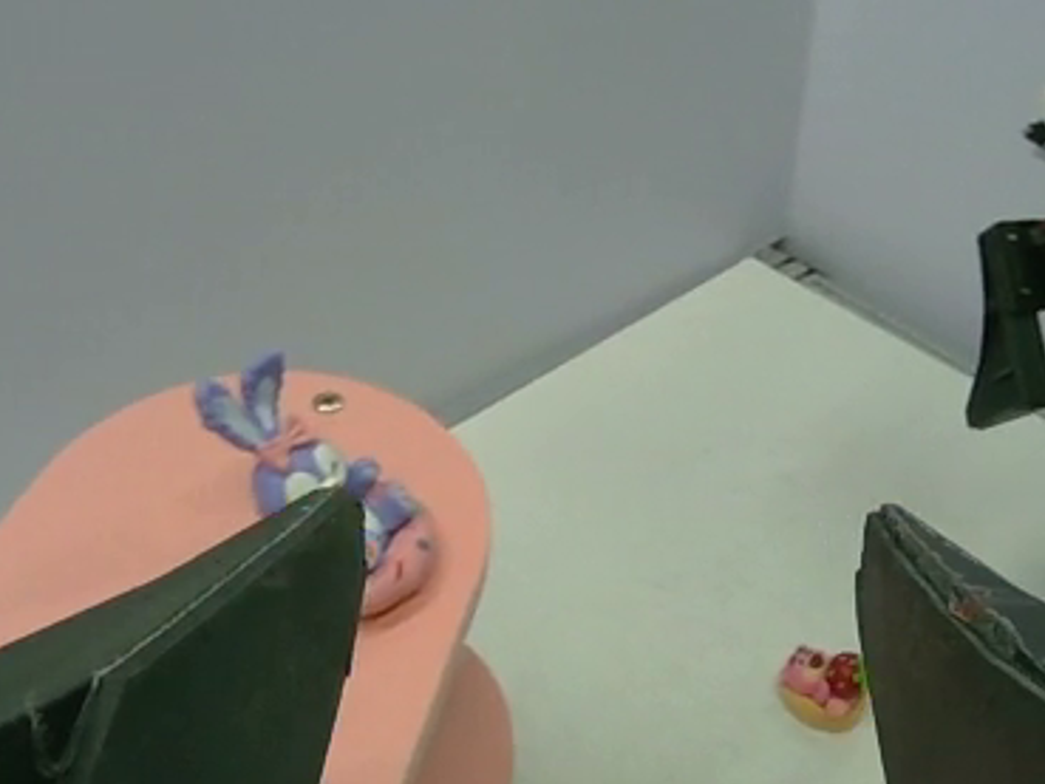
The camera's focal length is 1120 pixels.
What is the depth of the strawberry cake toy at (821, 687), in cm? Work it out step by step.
Actual span ≈ 5.0 cm
Endpoints: (817, 727), (826, 654)
Span in the image = √((826 − 817)² + (727 − 654)²) = 74 px
Distance from the camera = focal length × actual span ÷ span in the image = 1120 × 5.0 ÷ 74 = 75.7 cm
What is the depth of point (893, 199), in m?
1.122
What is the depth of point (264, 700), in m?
0.112
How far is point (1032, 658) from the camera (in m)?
0.090
